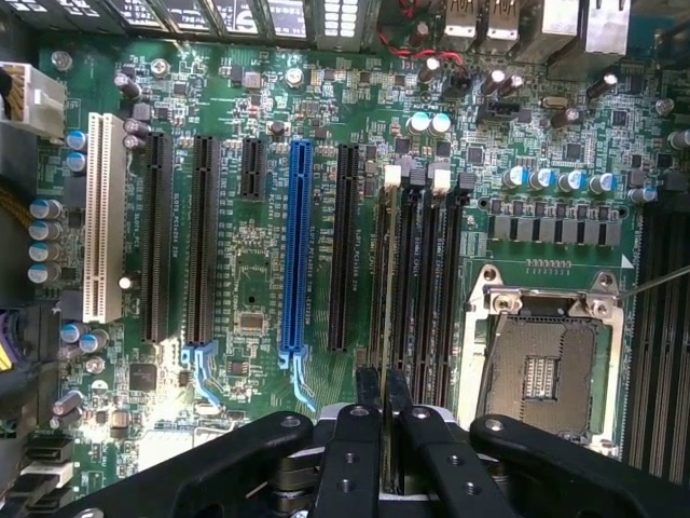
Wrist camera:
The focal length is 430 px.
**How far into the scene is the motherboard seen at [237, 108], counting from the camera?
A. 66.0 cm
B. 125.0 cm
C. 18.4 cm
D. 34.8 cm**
C

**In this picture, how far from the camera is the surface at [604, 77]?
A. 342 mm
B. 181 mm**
B

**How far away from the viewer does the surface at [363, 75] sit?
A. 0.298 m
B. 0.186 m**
B

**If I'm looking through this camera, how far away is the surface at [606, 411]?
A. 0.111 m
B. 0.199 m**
B

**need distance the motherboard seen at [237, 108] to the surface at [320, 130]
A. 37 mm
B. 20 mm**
A

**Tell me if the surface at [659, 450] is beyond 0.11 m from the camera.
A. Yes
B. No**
A

